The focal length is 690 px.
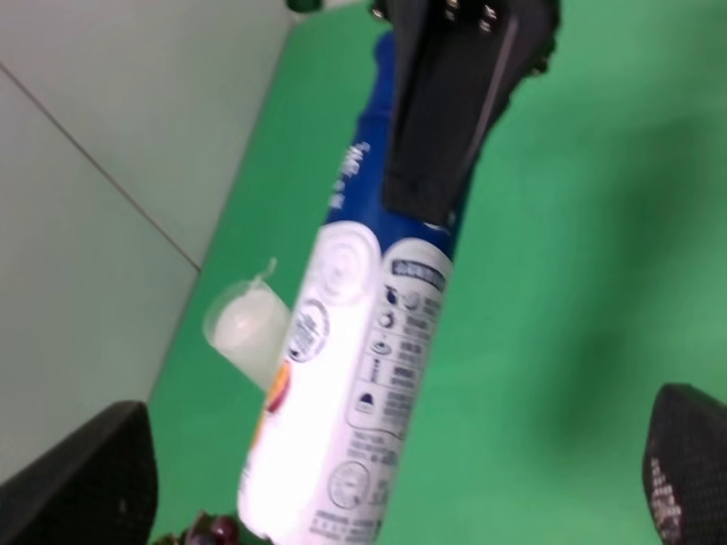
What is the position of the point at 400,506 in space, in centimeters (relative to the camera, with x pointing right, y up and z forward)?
(2.4, -13.8, 40.3)

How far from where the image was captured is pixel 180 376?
1.890 ft

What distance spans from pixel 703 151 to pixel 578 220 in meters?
0.09

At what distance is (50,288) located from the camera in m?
0.56

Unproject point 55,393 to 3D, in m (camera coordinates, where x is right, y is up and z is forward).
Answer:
(-0.244, -0.100, 0.558)

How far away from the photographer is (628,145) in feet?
1.54

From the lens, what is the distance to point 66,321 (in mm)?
571

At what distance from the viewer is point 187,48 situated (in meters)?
0.70

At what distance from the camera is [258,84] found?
0.77 meters

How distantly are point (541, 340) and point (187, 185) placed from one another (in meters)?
0.41

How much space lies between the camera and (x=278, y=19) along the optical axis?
798 mm

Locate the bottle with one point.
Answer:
(364, 376)

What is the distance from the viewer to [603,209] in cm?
45.2

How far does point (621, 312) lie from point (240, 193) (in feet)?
1.34

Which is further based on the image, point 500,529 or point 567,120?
point 567,120

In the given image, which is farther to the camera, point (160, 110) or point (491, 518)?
point (160, 110)

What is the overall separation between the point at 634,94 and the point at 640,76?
0.68 inches

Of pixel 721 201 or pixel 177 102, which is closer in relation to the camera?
pixel 721 201
